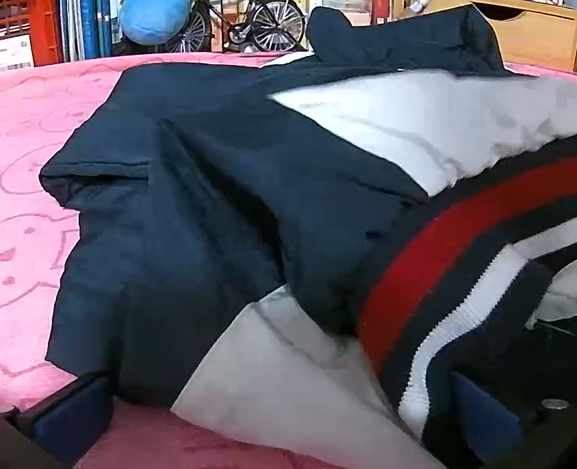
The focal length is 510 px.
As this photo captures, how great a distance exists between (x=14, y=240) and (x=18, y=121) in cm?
19.4

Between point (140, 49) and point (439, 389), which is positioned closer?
point (439, 389)

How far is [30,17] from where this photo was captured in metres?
0.441

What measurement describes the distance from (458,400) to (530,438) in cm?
3.5

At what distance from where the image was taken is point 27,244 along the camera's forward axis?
0.218m

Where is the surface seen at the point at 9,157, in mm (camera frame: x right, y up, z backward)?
(-185, 53, -304)

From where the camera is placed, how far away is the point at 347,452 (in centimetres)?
12.3

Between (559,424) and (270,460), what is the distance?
7.9 centimetres

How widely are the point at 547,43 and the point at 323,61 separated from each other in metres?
0.323

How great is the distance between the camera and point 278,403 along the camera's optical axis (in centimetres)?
12.2

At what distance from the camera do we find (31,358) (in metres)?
0.158

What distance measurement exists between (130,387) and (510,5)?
1.887 feet

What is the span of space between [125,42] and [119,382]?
44.6 centimetres

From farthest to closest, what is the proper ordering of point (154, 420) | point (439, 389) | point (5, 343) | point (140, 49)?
point (140, 49) > point (5, 343) > point (154, 420) > point (439, 389)

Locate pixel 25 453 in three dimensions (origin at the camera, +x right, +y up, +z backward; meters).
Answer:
(-0.044, -0.036, -0.071)

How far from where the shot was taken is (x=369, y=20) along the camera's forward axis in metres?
0.514

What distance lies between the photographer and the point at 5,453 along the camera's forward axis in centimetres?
7.0

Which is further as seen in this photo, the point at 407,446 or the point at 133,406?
the point at 133,406

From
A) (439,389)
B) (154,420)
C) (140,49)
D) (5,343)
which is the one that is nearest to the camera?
(439,389)

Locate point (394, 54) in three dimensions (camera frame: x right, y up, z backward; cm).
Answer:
(10.2, 17.4, -46.6)

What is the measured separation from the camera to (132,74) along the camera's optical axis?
1.265ft

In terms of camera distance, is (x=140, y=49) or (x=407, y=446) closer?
(x=407, y=446)

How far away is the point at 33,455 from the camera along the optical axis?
0.071 metres
